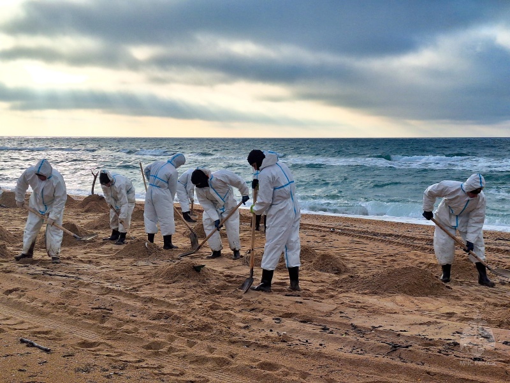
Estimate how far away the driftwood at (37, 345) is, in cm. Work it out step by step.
Edges: (19, 339), (50, 351)
Real size ≈ 25.9 cm
Apparent size = √((50 - 19)² + (351 - 339)²) = 33 px
Focal length ≈ 470 px
Depth = focal length · real size / apparent size = 470 · 25.9 / 33 = 368.9 cm
